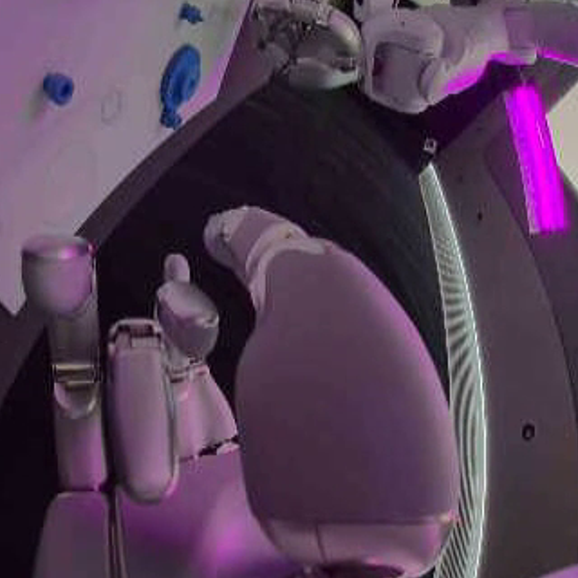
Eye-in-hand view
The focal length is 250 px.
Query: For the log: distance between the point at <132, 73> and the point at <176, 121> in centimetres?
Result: 9.6 cm
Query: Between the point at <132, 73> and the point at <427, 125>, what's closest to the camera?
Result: the point at <132, 73>
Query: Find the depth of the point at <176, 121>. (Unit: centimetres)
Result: 24.2 cm
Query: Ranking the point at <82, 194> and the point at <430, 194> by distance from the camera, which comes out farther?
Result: the point at <430, 194>
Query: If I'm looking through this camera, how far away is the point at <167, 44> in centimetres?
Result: 16.6 cm
